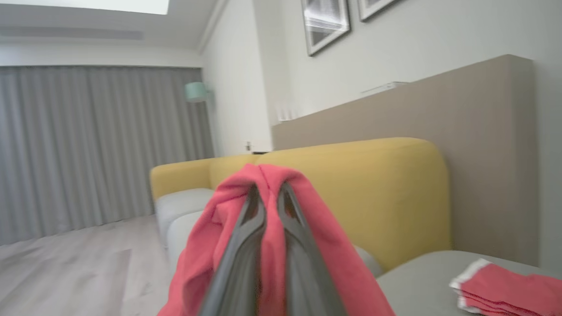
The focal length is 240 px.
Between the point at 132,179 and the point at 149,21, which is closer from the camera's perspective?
the point at 149,21

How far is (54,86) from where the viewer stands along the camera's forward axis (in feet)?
8.685

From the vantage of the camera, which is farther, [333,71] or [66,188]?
[66,188]

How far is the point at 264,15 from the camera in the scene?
78.52 inches

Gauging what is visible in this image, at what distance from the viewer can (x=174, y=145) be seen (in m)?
3.309

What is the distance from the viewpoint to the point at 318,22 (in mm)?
1683

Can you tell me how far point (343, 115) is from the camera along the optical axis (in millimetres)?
1298

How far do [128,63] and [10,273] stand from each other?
8.329 feet

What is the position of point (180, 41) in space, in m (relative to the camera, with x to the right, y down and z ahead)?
(-1.356, -1.575, 3.198)

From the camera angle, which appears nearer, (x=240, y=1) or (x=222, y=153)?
(x=240, y=1)

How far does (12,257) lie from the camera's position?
6.141 feet

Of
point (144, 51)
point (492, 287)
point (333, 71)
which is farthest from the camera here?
point (144, 51)

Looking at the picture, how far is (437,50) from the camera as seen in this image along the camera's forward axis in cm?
109.9

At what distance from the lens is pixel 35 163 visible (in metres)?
2.511

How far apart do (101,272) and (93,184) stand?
1.778 metres

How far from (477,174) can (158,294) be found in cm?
149.5

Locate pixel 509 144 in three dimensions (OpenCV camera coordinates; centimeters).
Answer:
(68.8, -4.2, 72.1)

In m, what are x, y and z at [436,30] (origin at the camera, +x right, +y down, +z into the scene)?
(0.691, -0.567, 1.090)

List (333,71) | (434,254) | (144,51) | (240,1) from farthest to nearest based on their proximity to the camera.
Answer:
(144,51) → (240,1) → (333,71) → (434,254)

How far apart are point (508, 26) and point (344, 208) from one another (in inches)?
35.02

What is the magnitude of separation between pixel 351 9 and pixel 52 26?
119.20 inches

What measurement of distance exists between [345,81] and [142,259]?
1.882 meters

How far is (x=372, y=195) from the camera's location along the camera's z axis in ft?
2.596
